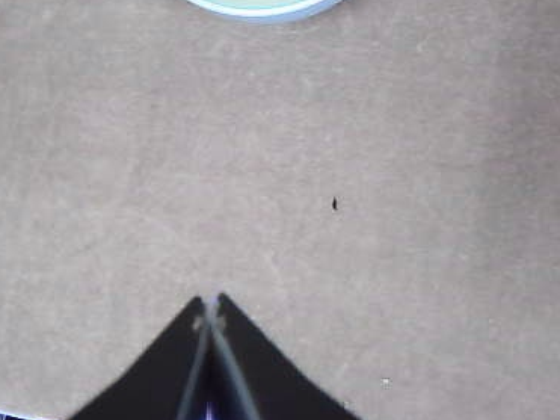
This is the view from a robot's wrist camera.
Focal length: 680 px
Operator: What is the distance between the camera and the surface at (329, 375) in cm? No need to be exact. Tell me briefly.
Robot: Along the camera's viewing axis, the surface at (329, 375) is 33cm out.
Operator: At what distance from the camera does the surface at (225, 6) appear in cm? No need to be exact. Tell me briefly.
Robot: The estimated depth of the surface at (225, 6) from the camera is 30cm.
Operator: How far off is the surface at (104, 82) from whoever took this picture in cm? No need to be exact. Tell me briefly.
Robot: The distance between the lens and the surface at (104, 82) is 37cm.
Operator: How far is the surface at (304, 274) from where the picture was taken in cm? No need to be exact. Tell me briefly.
Robot: The distance between the lens and the surface at (304, 274) is 34cm.
Operator: What's the camera depth reading for the surface at (181, 154) in cm? No need to be exact. Tell me briefly.
Robot: The surface at (181, 154) has a depth from the camera of 36cm.
Operator: how far apart the surface at (225, 6) and the surface at (304, 274)
Use cm. No need to be exact. Tell me briefly.
Robot: distance from the surface at (225, 6) to the surface at (304, 274) is roughly 13cm
Operator: The surface at (292, 82) is how far from the surface at (181, 154) in cm? No need to be exact. Tell me briefly.
Robot: Straight-line distance, the surface at (181, 154) to the surface at (292, 82): 7cm.
Operator: Say whether the surface at (292, 82) is located less than 80cm from the camera that shot this. Reply YES or NO.
Robot: YES
